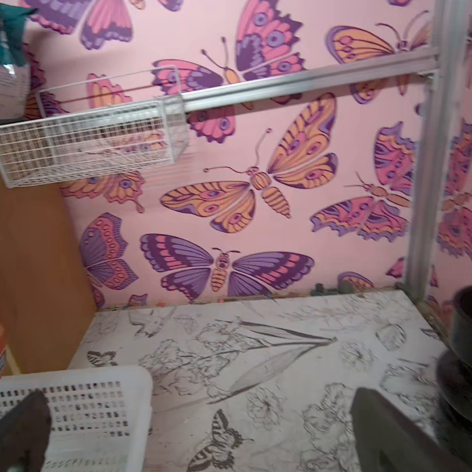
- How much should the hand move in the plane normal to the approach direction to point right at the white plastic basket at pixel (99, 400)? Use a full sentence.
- To center the white plastic basket at pixel (99, 400) on the tool axis, the gripper moves 14.4 cm to the left and 30.2 cm down.
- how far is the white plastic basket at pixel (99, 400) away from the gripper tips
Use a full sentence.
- The distance from the fingertips to the white plastic basket at pixel (99, 400) is 40.5 cm.
